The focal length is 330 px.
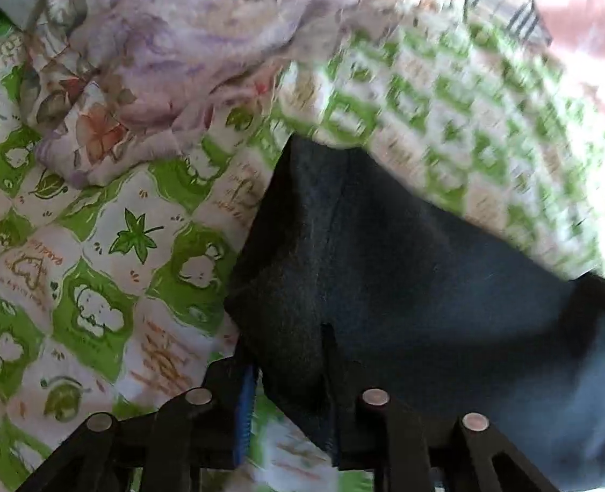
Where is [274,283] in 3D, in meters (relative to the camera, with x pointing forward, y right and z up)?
(0.103, -0.009, -0.012)

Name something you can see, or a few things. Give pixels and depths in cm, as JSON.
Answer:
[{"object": "crumpled floral quilt", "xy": [186, 22], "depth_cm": 14.4}]

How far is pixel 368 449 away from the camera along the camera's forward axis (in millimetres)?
64

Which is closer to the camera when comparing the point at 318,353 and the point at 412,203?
the point at 318,353

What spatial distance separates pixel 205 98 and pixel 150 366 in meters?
0.142

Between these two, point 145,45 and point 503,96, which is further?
point 503,96

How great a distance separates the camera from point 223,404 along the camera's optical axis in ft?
0.246

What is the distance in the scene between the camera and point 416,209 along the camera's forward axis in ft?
0.503

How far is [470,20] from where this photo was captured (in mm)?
294

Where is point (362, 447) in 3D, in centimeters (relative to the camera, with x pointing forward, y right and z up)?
(6.5, 1.4, -4.6)

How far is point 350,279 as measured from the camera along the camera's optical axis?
139mm

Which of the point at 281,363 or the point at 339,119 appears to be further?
the point at 339,119

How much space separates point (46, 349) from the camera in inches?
4.46

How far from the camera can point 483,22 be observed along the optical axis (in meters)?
0.297

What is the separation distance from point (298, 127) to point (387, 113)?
7.2 centimetres

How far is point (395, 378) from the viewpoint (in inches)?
5.51

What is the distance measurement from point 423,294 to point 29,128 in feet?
0.805

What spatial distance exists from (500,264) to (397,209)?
8.1 centimetres
